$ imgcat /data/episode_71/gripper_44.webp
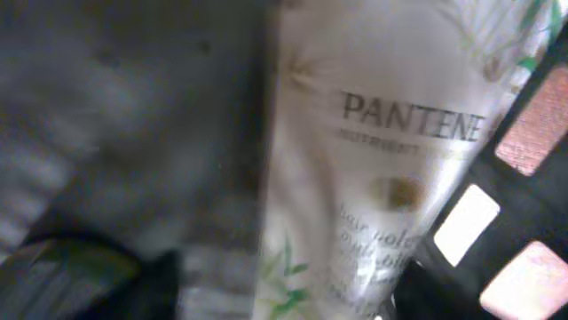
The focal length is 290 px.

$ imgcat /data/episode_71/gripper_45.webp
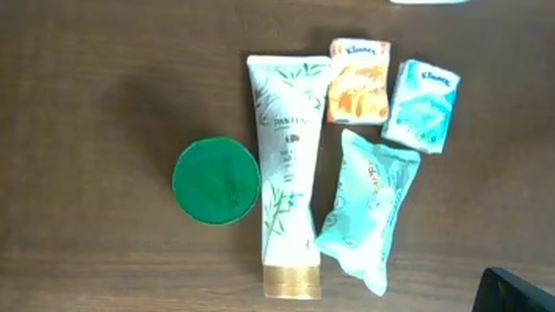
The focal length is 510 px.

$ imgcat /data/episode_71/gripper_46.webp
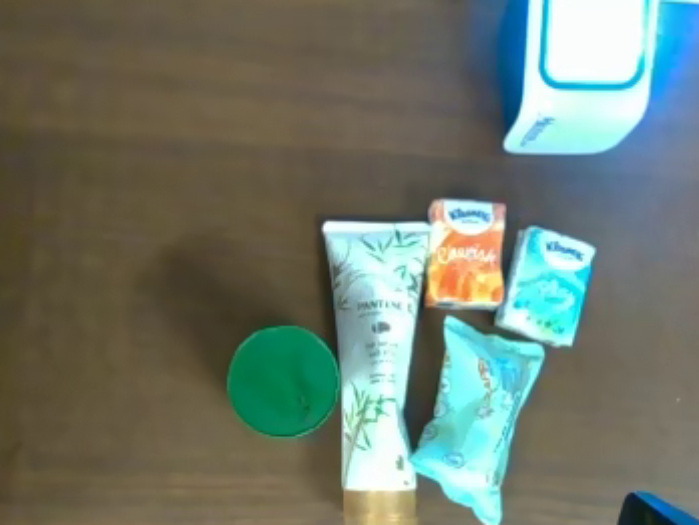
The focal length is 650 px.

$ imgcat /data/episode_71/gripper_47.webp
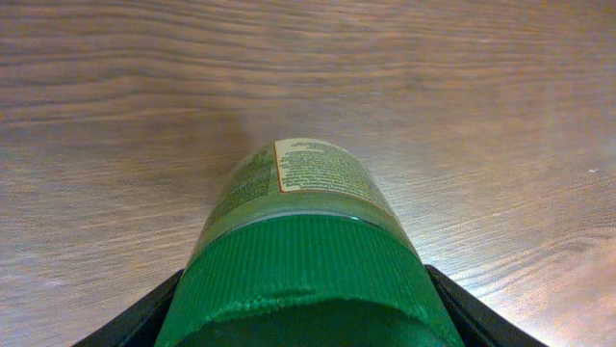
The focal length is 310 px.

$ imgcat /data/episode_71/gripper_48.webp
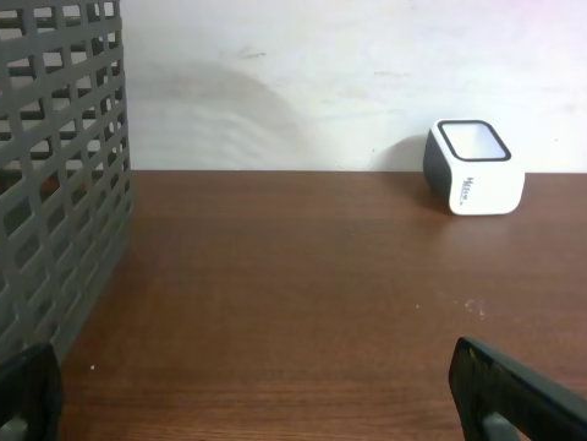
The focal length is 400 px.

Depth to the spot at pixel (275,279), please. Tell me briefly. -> Estimated at 0.390 m.
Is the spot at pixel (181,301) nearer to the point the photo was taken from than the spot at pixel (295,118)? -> Yes
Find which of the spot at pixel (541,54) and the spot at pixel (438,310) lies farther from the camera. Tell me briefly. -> Probably the spot at pixel (541,54).
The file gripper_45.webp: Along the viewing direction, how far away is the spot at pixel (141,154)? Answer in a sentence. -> The depth is 0.456 m.
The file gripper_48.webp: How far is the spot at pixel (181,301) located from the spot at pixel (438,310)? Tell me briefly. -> Around 0.230 m, point to point.
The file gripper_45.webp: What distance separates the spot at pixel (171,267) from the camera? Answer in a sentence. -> That's 0.452 m.
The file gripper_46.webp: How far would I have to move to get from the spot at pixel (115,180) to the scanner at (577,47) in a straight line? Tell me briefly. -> Roughly 0.336 m.
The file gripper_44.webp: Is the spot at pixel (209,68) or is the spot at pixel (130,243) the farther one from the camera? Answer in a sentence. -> That would be the spot at pixel (130,243).
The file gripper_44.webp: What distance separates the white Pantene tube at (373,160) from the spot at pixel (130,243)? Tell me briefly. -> Somewhere around 0.107 m.
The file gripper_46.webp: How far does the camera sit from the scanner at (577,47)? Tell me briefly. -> 0.460 m or so.
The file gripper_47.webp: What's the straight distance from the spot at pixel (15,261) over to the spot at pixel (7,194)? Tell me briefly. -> Around 0.028 m, point to point.
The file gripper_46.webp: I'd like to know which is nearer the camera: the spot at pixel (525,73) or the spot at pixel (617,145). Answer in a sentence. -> The spot at pixel (525,73) is closer to the camera.
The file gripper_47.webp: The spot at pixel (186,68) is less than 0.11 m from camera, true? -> No
